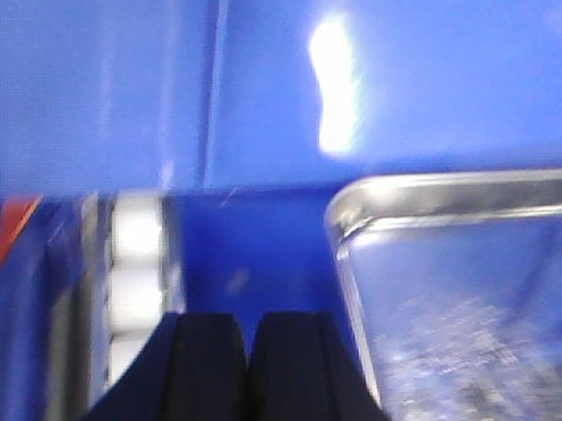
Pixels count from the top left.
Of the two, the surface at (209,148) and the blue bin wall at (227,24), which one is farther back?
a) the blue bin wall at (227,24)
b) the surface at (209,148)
b)
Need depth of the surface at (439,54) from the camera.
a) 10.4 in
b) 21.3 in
a)
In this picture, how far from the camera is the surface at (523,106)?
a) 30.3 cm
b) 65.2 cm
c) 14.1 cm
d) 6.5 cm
a)
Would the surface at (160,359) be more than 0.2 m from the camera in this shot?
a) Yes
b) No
b)
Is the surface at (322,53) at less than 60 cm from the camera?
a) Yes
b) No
a)
